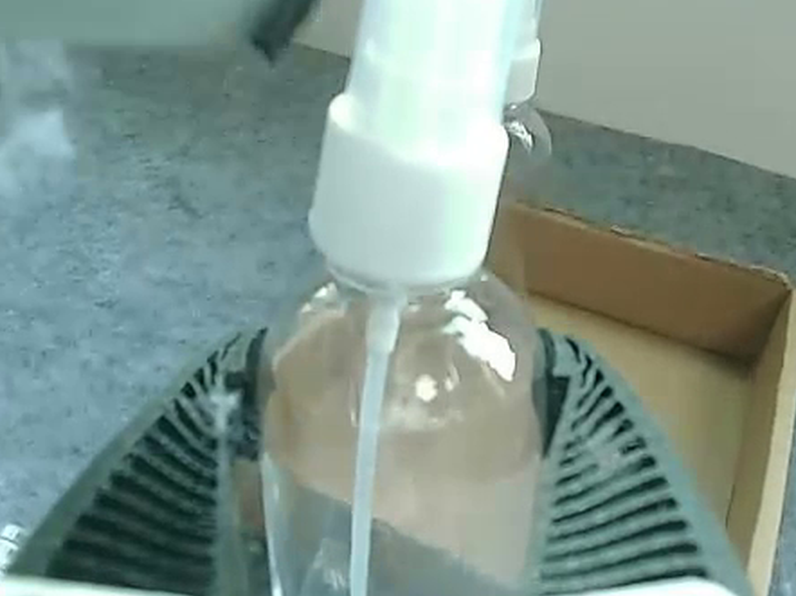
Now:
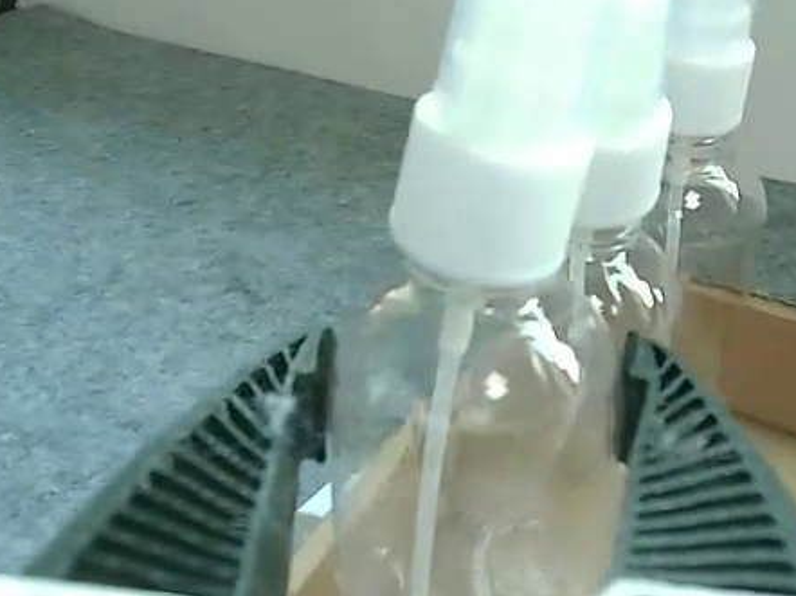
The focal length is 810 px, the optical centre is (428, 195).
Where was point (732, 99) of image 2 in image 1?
[529, 79]
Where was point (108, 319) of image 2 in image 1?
[77, 228]
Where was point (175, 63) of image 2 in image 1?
hidden
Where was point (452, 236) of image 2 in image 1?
moved
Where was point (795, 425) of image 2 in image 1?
[581, 300]
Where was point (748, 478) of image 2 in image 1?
on the gripper
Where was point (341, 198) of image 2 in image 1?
[261, 135]
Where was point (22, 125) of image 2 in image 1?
out of view
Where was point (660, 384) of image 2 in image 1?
on the gripper
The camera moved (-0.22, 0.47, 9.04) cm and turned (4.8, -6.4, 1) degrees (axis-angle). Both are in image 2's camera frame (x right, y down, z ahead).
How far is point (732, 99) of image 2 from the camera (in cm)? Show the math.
Match in image 1: (529, 79)
Lens distortion: small
Without the rotation = (529, 79) rotated by (-4.8, 6.4, -1) degrees = (620, 143)
Shift in x = 620 − 732 = -112 px
Pixels from centre = 620 − 428 = 192 px
Depth = (focal length × move right − pixels from centre × move ahead) / shift = (810 × (-0.22) − 192 × 9.04) / (-112) = (-178.2 − 1735.68) / (-112) = -1913.88 / (-112) = 17.1 cm
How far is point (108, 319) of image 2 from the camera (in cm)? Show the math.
Match in image 1: (77, 228)
Lens distortion: small
Without the rotation = (77, 228) rotated by (-4.8, 6.4, -1) degrees = (179, 299)
Shift in x = 179 − 108 = 71 px
Pixels from centre = 179 − 428 = -249 px
Depth = (focal length × move right − pixels from centre × move ahead) / shift = (810 × (-0.22) − (-249) × 9.04) / 71 = (-178.2 − (-2250.96)) / 71 = 2072.76 / 71 = 29.2 cm
